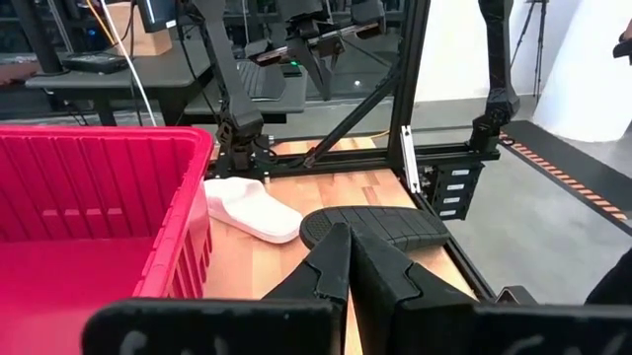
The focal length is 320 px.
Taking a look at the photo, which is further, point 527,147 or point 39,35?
point 527,147

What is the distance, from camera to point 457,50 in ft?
11.14

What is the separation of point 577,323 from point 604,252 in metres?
2.29

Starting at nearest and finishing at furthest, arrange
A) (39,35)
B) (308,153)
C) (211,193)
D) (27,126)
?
(27,126), (211,193), (308,153), (39,35)

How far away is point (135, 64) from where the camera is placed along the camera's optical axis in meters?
1.04

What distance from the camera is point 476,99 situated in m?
3.80

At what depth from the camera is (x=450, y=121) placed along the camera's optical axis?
3.25 m

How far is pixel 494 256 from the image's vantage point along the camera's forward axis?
1671 millimetres

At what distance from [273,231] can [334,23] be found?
1.134 ft

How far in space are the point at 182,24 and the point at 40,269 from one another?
0.73 meters

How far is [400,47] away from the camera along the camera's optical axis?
2.119ft

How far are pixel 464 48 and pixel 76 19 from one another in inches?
148.16

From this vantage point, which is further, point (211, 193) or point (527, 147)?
point (527, 147)

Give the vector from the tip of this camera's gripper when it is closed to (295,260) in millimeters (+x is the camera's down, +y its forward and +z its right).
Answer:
(117, 432, -49)

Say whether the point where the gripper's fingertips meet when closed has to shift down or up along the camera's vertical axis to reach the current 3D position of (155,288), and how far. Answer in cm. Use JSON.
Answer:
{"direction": "down", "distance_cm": 6.6}

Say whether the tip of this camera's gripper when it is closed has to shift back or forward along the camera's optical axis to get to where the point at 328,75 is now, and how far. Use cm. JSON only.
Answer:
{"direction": "forward", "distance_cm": 33.2}

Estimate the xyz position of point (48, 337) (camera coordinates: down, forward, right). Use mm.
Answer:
(202, 407, -347)

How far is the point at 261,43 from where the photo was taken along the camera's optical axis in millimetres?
439

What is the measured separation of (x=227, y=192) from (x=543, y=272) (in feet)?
5.52

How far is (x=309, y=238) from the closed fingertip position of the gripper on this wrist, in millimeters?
371

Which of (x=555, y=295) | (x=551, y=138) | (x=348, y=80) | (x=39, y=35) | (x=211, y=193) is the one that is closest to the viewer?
(x=211, y=193)

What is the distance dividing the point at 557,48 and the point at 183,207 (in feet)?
13.08

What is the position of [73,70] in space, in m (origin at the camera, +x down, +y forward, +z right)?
(-0.335, 0.959, -0.745)

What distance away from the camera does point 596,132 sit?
274.3 centimetres

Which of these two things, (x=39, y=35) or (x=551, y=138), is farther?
(x=551, y=138)

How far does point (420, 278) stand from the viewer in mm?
68

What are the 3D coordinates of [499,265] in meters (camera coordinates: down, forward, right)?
(0.437, 1.625, 0.924)
